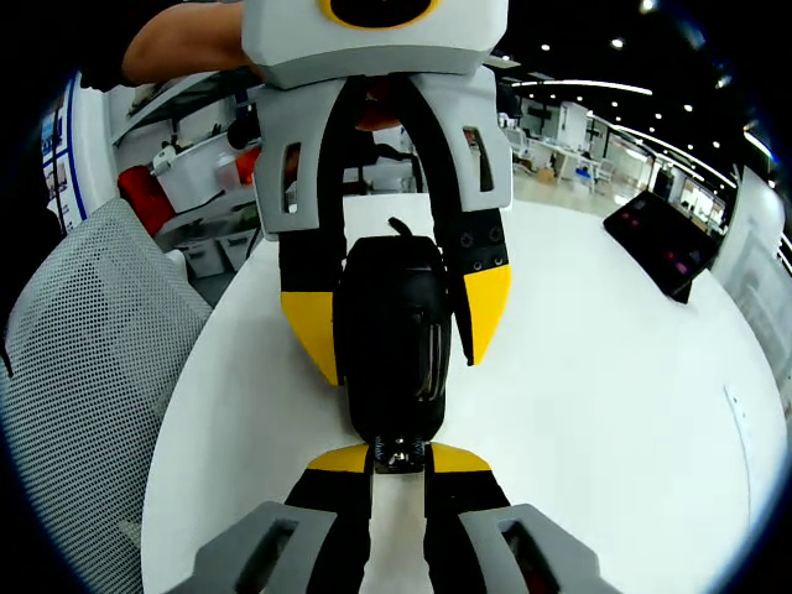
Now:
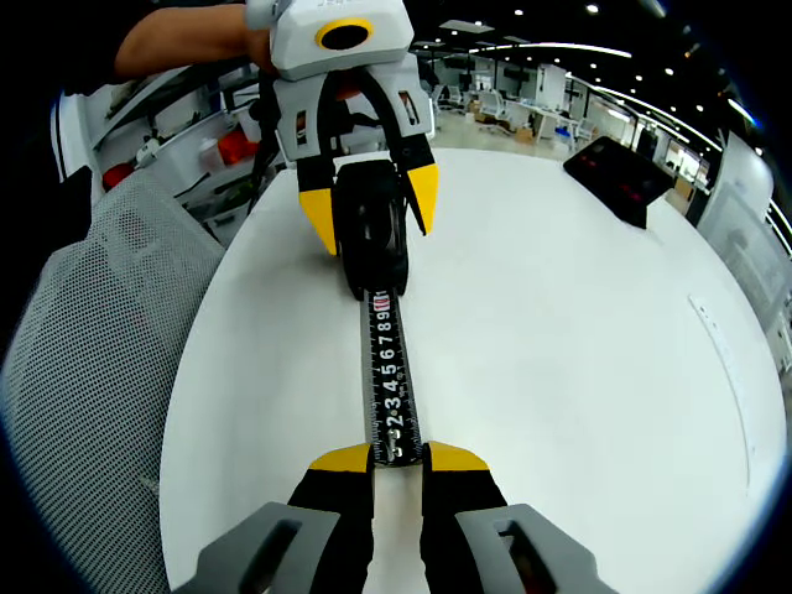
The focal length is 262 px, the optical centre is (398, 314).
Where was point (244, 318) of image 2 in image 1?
[219, 424]
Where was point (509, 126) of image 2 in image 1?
[531, 166]
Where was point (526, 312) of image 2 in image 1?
[573, 458]
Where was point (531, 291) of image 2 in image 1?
[582, 425]
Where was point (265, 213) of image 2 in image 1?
[265, 262]
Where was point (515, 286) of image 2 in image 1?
[565, 419]
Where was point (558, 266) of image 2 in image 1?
[612, 380]
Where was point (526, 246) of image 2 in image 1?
[579, 353]
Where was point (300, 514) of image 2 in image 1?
on the gripper
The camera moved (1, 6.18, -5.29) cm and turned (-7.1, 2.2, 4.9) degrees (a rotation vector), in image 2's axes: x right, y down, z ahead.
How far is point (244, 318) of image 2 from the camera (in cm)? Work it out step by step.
Same point in image 1: (219, 424)
Lens distortion: too large to triangulate
Estimated depth ≈ 18.7 cm
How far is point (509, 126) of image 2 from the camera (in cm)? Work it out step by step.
Same point in image 1: (531, 166)
Lens distortion: too large to triangulate
Estimated depth ≈ 313.9 cm
